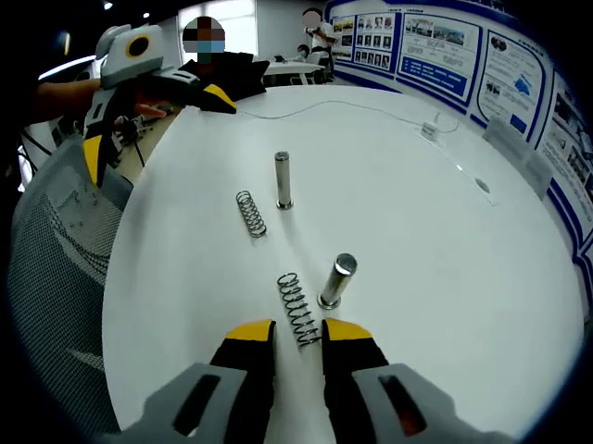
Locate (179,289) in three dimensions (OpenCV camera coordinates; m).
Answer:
(-0.100, 0.050, 0.134)

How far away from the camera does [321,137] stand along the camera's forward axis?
0.292 meters

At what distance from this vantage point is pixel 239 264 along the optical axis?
0.151m

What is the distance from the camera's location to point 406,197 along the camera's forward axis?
0.675ft

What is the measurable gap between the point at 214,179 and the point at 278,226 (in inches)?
4.46

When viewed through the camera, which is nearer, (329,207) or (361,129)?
(329,207)

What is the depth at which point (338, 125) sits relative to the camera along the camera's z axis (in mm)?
331

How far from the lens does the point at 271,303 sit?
13.2 centimetres

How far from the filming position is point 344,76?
2.945 metres

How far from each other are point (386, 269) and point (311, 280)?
0.210 feet

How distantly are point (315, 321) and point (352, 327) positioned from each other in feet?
0.167

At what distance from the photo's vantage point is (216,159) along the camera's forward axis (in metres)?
0.252

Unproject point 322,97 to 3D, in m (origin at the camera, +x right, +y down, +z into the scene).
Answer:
(0.068, -0.385, 0.477)

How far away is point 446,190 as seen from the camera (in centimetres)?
22.2

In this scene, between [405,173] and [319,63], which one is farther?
[319,63]

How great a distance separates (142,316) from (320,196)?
0.210 meters

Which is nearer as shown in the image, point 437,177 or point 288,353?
point 288,353
